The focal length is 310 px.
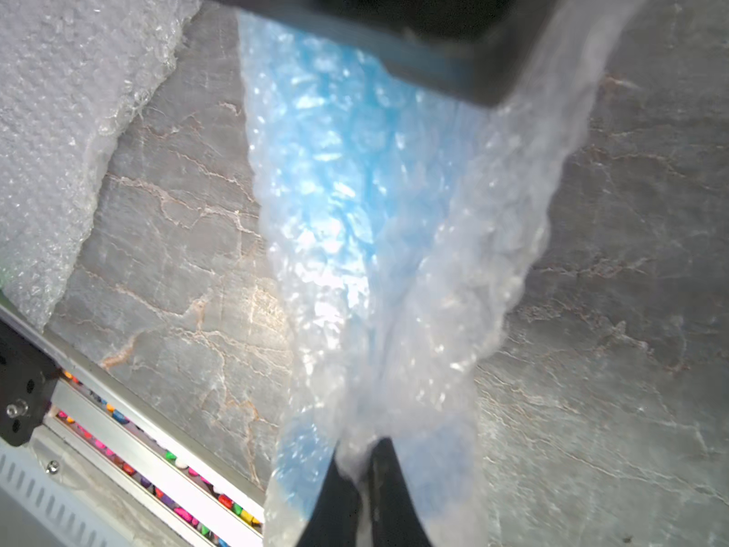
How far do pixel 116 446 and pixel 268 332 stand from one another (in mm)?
150

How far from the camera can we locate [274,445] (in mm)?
201

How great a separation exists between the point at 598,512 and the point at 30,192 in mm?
405

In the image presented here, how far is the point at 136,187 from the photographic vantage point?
206mm

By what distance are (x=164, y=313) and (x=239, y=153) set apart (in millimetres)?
115

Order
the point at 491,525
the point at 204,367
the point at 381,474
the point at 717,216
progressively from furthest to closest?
the point at 204,367 → the point at 491,525 → the point at 717,216 → the point at 381,474

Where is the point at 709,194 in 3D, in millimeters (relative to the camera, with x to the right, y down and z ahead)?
(170, -36, 153)

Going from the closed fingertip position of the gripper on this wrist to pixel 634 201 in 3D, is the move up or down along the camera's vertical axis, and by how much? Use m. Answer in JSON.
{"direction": "up", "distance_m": 0.083}

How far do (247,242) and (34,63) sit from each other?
18.4cm

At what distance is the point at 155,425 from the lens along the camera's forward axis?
8.61 inches

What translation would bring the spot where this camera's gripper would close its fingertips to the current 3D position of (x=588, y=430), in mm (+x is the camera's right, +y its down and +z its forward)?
(122, 31, 74)

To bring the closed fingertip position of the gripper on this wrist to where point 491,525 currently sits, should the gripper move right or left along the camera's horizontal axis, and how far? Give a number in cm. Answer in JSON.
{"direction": "right", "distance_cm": 7.4}

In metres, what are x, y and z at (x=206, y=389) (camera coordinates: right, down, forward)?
(-0.108, 0.074, 0.209)

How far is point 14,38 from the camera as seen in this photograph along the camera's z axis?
19.9cm

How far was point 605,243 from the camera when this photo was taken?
6.38 inches

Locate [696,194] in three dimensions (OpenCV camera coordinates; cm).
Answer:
(16.5, -3.7, 15.4)

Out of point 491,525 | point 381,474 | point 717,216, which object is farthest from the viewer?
point 491,525

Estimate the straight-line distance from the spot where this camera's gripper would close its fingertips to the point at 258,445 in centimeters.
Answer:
14.1

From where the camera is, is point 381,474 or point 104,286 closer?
point 381,474

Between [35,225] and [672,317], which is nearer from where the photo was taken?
[672,317]

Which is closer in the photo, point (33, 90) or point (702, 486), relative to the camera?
point (702, 486)

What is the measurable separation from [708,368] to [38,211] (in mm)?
418

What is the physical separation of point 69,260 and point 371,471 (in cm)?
26.1

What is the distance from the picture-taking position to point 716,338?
0.516 ft

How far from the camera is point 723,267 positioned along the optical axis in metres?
0.154

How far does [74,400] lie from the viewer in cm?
23.1

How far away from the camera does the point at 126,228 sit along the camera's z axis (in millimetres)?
209
